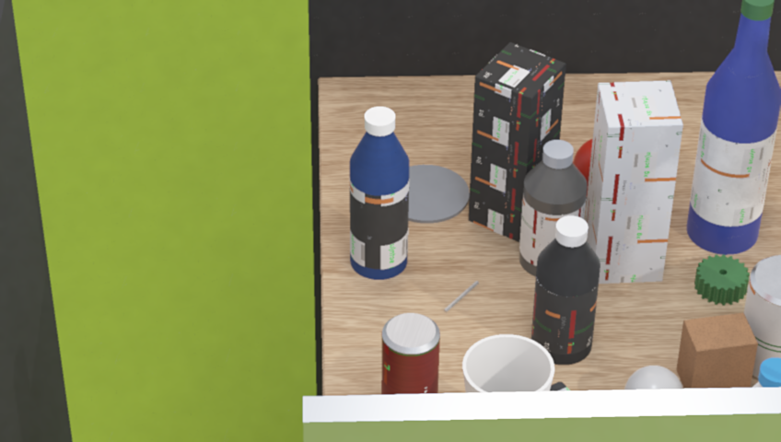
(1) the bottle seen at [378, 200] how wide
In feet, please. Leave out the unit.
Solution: 0.2
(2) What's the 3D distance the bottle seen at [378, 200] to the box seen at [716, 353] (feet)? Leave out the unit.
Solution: 1.2
